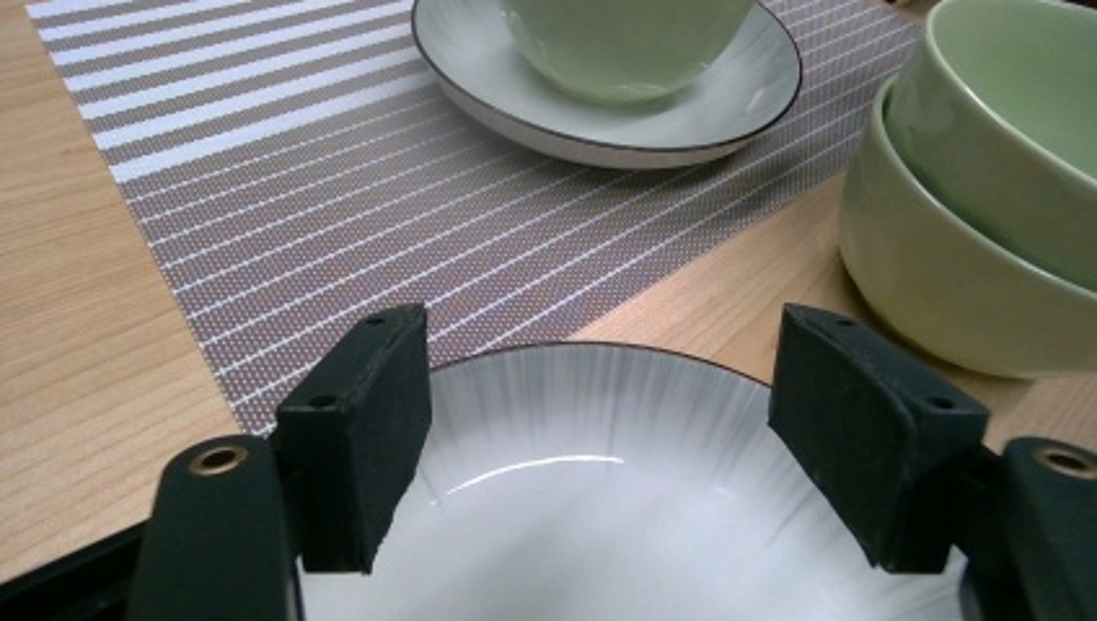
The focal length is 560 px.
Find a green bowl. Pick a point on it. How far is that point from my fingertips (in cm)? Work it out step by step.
Where the fingertips would meet: pixel (597, 348), depth ~ 11.4 cm
Green bowl: pixel (994, 316), depth ~ 15.8 cm
Forward = object depth - fingertip depth = 15.8 - 11.4 = 4.4 cm
Right of the fingertips ~ 11.7 cm
Down from the fingertips ~ -0.6 cm
Total distance = sqrt(forward**2 + right**2 + down**2) = sqrt(4.4**2 + 11.7**2 + (-0.6)**2) = 12.5 cm
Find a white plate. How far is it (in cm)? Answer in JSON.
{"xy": [614, 500], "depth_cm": 15.1}
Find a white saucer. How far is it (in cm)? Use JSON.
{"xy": [684, 130], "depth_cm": 25.8}
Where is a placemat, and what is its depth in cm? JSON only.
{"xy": [332, 203], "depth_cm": 21.8}
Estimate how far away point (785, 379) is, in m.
0.097
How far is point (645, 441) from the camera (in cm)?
15.0
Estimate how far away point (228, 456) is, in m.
0.066
